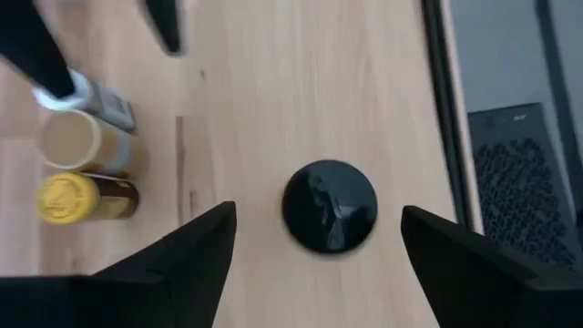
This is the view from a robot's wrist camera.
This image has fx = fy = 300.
which way do i move the gripper sideways to get away from the yellow-lidded jar at pixel [77, 197]?
1) right
2) left
1
Could you check whether the gripper is right or left of the tan-lidded jar at pixel [82, 145] in this image?
1) left
2) right
2
